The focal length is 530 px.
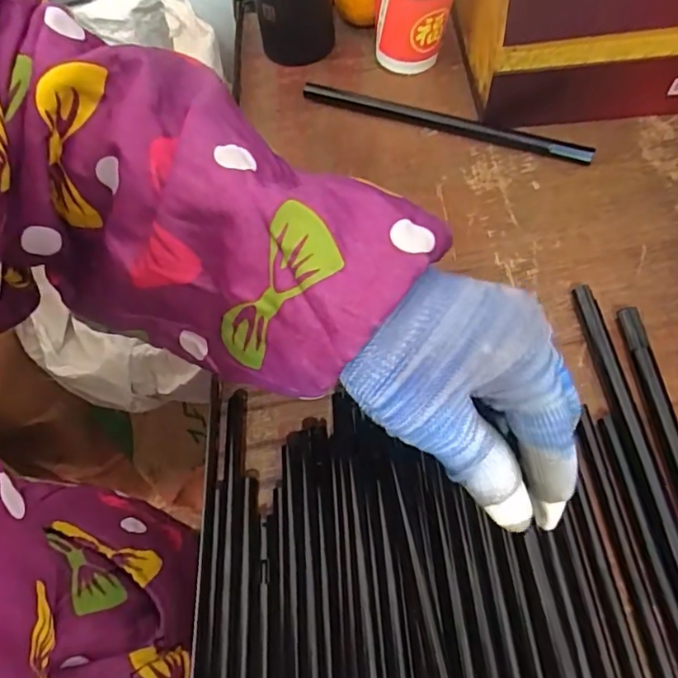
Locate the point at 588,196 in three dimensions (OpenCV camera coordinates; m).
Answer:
(0.178, -0.101, 0.376)

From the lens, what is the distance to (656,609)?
0.247 meters

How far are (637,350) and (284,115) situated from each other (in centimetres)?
32.3

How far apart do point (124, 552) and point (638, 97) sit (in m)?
0.476

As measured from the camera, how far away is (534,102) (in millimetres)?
397

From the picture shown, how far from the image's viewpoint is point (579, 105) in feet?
1.310

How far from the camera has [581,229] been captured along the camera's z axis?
36.1 cm

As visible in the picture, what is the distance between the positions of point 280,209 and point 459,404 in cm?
9.3

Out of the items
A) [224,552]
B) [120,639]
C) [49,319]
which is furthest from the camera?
[49,319]

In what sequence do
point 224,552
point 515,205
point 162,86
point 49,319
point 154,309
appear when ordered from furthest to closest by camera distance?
1. point 49,319
2. point 515,205
3. point 224,552
4. point 154,309
5. point 162,86

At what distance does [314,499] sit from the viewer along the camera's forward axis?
274 mm

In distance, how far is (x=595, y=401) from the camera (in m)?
0.303

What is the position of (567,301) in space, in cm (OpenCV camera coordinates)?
(14.5, -2.4, 33.4)

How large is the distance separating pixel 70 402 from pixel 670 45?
22.61 inches

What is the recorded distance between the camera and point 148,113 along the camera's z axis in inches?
8.25

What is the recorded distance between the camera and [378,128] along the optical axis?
0.422 m

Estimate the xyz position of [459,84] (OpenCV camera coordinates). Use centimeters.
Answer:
(10.2, -21.7, 44.9)

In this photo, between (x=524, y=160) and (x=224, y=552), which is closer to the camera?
(x=224, y=552)

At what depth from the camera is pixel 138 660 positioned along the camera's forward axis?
0.277 meters

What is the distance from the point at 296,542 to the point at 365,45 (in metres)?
0.420

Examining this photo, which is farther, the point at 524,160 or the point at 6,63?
the point at 524,160

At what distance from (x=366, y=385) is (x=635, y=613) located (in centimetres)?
17.9

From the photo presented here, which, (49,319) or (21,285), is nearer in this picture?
(21,285)
